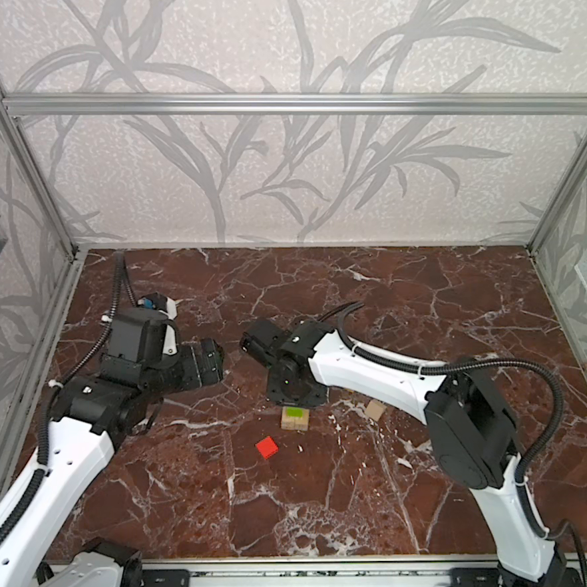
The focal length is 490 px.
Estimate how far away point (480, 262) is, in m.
1.217
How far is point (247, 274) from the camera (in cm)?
118.7
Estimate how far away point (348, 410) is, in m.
0.960
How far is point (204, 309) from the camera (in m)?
1.121
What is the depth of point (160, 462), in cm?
89.1
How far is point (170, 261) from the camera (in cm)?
122.0
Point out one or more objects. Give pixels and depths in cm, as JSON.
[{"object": "red cube", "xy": [267, 446], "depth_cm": 90.4}, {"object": "grooved natural wood block", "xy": [291, 418], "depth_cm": 91.3}, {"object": "aluminium frame crossbar", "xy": [13, 104], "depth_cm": 95.6}]
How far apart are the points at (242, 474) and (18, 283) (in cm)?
63.9
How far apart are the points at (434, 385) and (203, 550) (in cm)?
50.5
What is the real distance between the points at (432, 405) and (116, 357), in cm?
36.6
